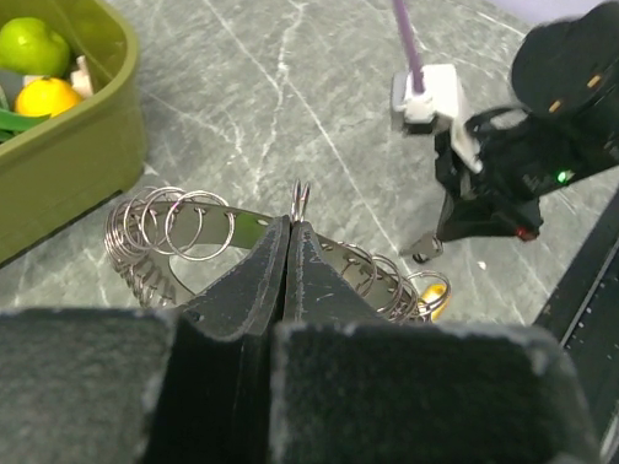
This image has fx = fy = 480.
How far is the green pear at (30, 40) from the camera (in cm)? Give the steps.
True span ≈ 6.7 cm
Edge pixels: (23, 74), (36, 18)
Apparent span = √((36 - 23)² + (74 - 18)²) = 57 px
Distance = focal length · true span / apparent span = 480 · 6.7 / 57 = 56.4 cm
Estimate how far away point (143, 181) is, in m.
0.54
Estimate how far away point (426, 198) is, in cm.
56.2
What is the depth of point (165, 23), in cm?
69.2
